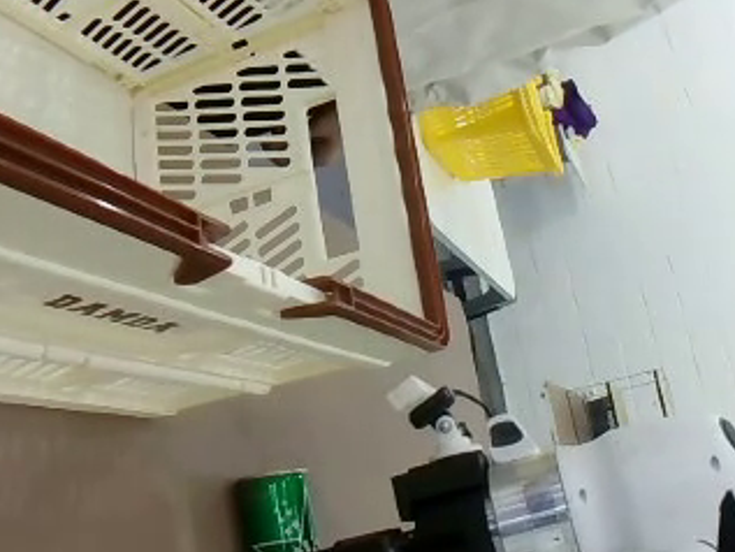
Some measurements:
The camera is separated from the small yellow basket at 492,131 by 1.36 meters.
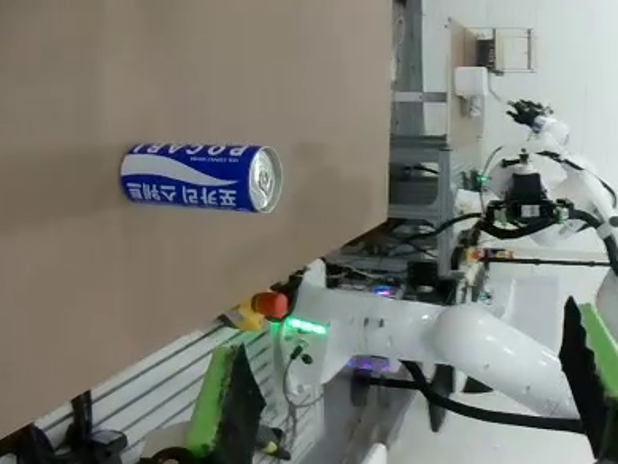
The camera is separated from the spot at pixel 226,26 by 0.59 meters.
